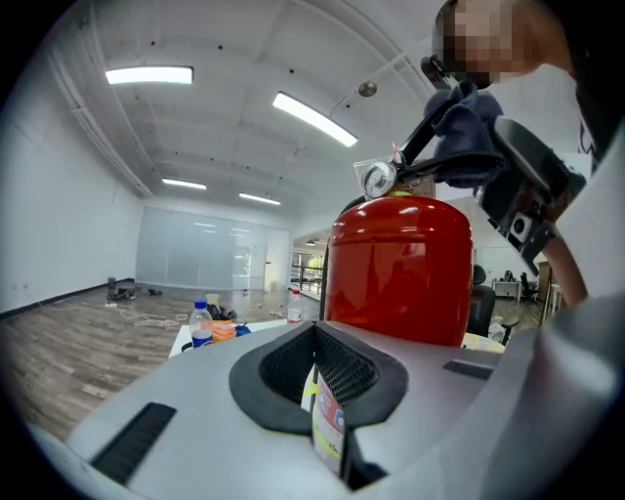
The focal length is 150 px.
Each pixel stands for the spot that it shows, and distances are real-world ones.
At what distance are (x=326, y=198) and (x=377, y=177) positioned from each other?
4396mm

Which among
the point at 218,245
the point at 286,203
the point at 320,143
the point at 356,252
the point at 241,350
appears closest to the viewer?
the point at 241,350

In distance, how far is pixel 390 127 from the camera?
2.121m

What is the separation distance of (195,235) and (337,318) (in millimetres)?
5175

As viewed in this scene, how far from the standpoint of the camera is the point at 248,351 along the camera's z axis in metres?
0.064

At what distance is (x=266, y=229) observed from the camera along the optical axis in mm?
5156

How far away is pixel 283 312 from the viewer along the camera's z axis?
10.048ft

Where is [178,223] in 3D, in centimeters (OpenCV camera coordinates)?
(-408.8, -79.6, 348.9)

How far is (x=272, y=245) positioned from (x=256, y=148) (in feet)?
10.503

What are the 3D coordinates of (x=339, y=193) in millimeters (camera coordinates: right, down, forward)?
(682, -1498, 3794)

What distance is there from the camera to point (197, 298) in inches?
122.12

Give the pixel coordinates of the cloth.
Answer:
(460,107)

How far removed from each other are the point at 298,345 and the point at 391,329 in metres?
0.064

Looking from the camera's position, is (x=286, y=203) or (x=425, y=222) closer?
(x=425, y=222)

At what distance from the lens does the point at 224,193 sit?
4353 millimetres

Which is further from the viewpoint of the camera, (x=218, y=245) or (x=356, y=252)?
(x=218, y=245)

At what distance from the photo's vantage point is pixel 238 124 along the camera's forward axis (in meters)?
2.267

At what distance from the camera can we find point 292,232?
227.82 inches
